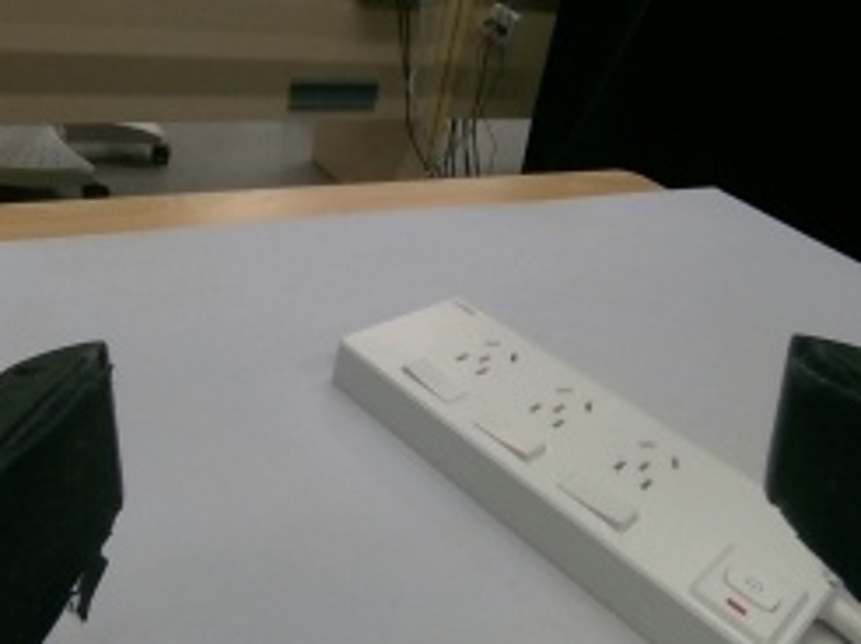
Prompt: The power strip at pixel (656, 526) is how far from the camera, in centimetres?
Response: 28.3

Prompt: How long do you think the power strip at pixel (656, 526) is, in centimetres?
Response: 20.8

